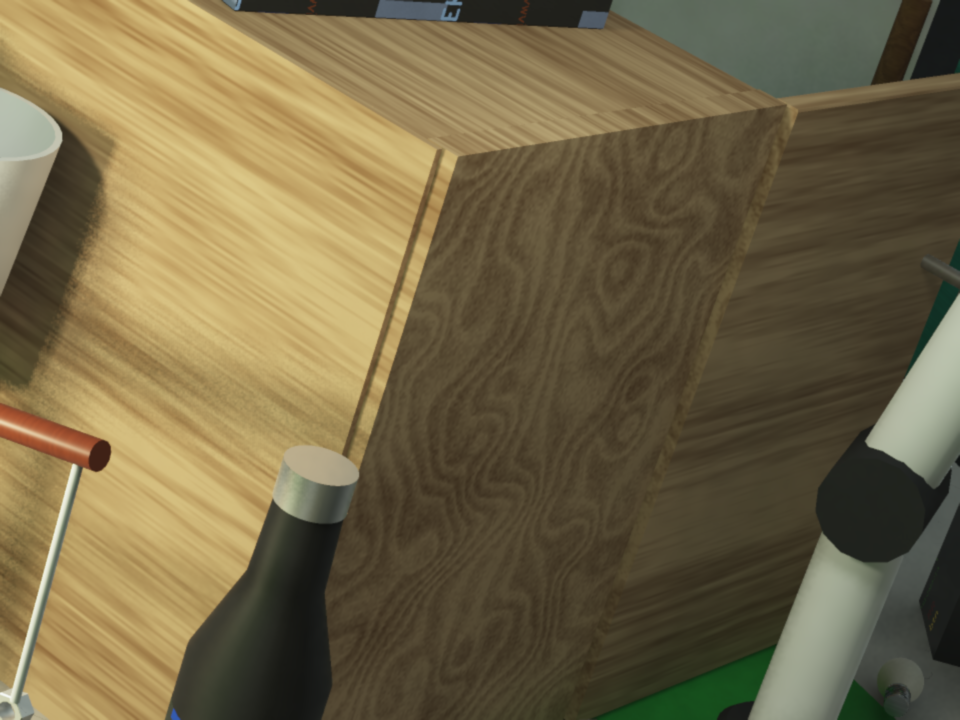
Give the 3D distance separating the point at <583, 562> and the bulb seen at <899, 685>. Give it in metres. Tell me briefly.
0.26 m or so.
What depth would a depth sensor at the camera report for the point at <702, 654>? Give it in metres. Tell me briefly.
Around 1.51 m.
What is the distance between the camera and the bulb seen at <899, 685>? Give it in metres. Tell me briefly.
Close to 1.54 m.
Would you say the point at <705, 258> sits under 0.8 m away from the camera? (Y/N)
N
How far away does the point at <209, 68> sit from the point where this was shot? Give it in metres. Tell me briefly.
Roughly 1.18 m.
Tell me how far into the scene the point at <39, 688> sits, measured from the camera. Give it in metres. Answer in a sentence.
The camera is 1.31 m from the point at <39, 688>.
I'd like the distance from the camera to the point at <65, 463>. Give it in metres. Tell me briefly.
Approximately 1.27 m.
